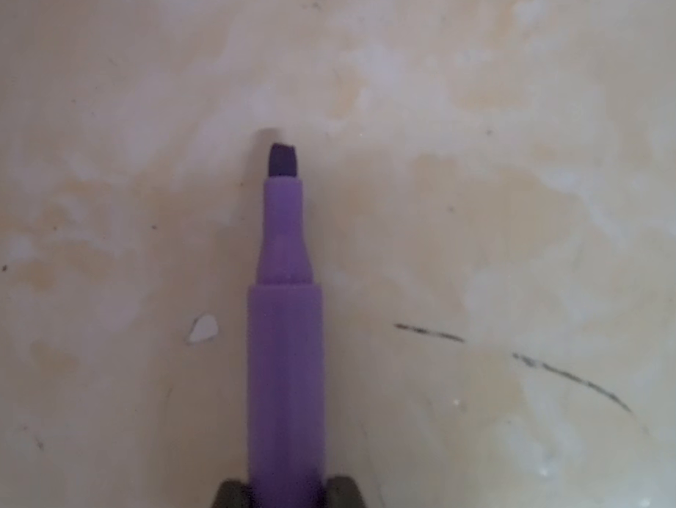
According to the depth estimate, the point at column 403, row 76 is 10 centimeters from the camera.
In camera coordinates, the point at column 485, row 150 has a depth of 10 centimeters.
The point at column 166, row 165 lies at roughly 10 centimeters from the camera.
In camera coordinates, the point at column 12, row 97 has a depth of 10 centimeters.
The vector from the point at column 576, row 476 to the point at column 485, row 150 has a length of 6 centimeters.
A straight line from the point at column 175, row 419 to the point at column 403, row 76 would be 8 centimeters long.
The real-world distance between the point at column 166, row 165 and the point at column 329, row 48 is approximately 4 centimeters.
